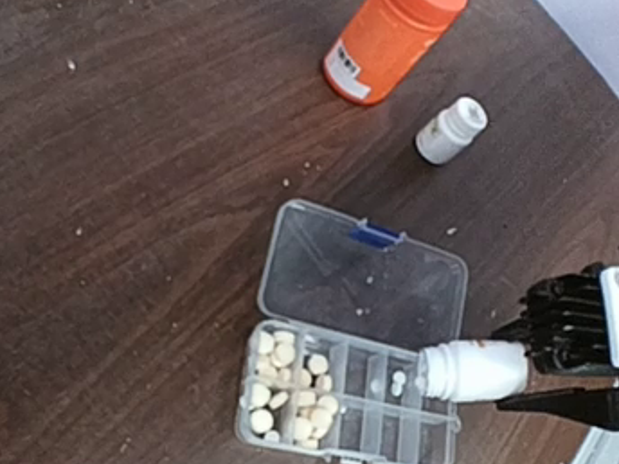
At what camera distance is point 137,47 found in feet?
1.22

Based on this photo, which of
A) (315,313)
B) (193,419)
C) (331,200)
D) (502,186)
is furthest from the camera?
(502,186)

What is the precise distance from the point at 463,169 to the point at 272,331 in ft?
0.70

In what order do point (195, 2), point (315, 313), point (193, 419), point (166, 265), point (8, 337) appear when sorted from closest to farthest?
1. point (8, 337)
2. point (193, 419)
3. point (166, 265)
4. point (315, 313)
5. point (195, 2)

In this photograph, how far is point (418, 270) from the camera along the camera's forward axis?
1.276 ft

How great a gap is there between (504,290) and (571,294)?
0.726 ft

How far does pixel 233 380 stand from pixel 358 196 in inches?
5.94

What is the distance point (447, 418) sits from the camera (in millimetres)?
335

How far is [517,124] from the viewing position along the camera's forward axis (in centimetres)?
50.9

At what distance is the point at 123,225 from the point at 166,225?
0.95 inches

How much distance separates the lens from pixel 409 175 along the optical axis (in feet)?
1.39

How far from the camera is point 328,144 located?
1.318ft

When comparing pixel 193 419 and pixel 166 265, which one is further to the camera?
pixel 166 265

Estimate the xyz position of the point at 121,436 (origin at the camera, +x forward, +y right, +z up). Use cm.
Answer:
(26.9, -9.0, -9.7)

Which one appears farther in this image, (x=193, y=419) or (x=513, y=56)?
(x=513, y=56)

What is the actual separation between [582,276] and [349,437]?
16.8 centimetres

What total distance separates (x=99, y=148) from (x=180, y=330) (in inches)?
4.52

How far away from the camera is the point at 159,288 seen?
12.19 inches

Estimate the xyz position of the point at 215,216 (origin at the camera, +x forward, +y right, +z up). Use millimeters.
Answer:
(342, -54, 9)

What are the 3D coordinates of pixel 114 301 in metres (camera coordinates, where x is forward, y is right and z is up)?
(0.297, -0.100, -0.034)

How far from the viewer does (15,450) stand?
0.803 ft

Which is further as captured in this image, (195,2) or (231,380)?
(195,2)

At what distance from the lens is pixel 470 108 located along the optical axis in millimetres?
404
